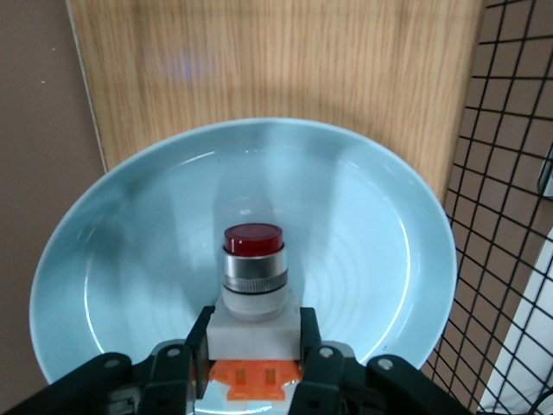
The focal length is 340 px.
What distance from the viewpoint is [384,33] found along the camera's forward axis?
0.428 ft

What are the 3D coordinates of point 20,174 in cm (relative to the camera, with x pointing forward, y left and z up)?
(26.6, 20.7, 3.0)

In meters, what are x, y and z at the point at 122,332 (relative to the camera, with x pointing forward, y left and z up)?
(0.156, 0.074, -0.057)

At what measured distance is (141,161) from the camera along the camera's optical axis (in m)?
0.114

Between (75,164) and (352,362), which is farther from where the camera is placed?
(75,164)

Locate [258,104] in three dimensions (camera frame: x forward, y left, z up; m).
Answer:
(0.133, 0.008, 0.042)

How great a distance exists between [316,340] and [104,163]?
108mm

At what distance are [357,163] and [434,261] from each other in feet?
0.216

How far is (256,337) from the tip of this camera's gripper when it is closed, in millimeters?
36

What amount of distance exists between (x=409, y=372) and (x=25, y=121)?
301 millimetres

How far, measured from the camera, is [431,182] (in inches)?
6.38

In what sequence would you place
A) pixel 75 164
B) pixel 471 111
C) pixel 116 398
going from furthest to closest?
pixel 471 111, pixel 75 164, pixel 116 398

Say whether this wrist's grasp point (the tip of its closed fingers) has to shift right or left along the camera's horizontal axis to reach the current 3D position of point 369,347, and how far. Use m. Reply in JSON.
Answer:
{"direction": "right", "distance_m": 0.062}

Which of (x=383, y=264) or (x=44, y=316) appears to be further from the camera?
(x=383, y=264)

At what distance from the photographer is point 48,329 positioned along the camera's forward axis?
132 millimetres

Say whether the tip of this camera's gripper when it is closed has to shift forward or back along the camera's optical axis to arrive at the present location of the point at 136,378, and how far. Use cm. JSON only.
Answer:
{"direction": "back", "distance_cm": 5.4}

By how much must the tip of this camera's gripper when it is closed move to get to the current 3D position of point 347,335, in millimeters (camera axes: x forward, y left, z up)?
(23, -49, -8)

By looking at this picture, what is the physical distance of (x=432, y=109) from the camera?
14.7 cm

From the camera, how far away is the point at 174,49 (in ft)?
0.392

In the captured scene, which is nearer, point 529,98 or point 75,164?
point 75,164

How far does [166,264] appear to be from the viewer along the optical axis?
5.95 inches

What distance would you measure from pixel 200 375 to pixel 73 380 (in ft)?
0.138

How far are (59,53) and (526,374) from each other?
73.3cm

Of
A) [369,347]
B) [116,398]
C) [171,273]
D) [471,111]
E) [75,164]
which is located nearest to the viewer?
[116,398]

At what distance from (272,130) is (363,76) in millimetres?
47

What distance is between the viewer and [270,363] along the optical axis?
13.3cm

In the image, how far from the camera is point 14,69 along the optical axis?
0.782 feet
